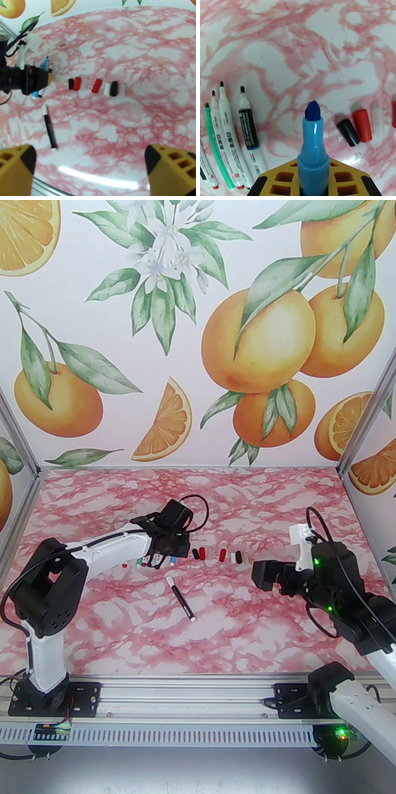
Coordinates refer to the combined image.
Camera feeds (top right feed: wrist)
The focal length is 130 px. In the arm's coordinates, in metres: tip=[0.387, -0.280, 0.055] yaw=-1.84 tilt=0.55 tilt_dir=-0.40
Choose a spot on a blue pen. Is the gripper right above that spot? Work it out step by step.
Blue pen: at (313, 134)
Going straight down, the gripper lands at: (302, 142)
Error right in the image ≈ -0.002 m
Error up in the image ≈ 0.029 m
Image right, in the arm's axes = (cos(yaw), sin(yaw)) = (cos(-1.84), sin(-1.84)) = (-0.266, -0.964)
Image up, in the arm's axes = (-sin(yaw), cos(yaw)) = (0.964, -0.266)
Move = error right * image right + error up * image up = -0.002 * (-0.266, -0.964) + 0.029 * (0.964, -0.266) = (0.028, -0.006) m
New position = tip + move = (0.387, -0.280) + (0.028, -0.006) = (0.415, -0.286) m
Length of the move = sqrt(0.028^2 + (-0.006)^2) = 0.029 m
Lined up (within 0.02 m)? 0.029 >= 0.02, so no
